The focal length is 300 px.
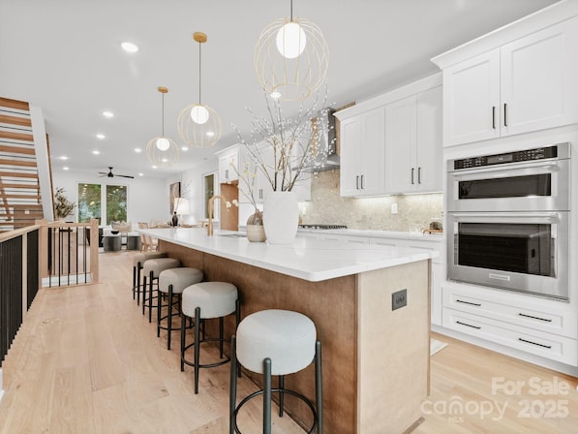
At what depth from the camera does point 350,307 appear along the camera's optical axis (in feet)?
4.30

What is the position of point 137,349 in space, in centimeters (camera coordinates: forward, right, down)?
(237, -121, 106)

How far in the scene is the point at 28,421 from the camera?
1.52 meters

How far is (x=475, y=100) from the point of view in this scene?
2.57 m

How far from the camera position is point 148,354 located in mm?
2290

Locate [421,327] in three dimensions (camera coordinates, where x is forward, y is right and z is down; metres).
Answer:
(1.61, 0.70, 0.59)

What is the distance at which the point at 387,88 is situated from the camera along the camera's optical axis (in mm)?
3889

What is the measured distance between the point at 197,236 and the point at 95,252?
3153 millimetres

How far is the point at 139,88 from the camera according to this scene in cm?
393

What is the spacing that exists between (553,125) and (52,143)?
884 centimetres

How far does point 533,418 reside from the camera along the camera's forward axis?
167cm

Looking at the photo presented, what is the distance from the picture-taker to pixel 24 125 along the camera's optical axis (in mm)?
4762

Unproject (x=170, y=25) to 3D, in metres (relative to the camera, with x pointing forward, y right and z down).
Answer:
(2.60, -1.04, -1.68)

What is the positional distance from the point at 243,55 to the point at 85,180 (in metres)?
10.7

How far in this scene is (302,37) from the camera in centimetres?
185

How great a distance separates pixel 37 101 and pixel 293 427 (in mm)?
5428

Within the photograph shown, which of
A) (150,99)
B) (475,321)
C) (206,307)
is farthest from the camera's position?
(150,99)

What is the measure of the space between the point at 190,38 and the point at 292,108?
211 centimetres

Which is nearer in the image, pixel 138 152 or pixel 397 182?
pixel 397 182

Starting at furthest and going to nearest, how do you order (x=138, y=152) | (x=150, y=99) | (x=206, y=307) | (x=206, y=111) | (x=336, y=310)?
(x=138, y=152), (x=150, y=99), (x=206, y=111), (x=206, y=307), (x=336, y=310)

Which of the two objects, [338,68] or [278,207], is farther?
[338,68]

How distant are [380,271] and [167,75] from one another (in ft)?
11.4
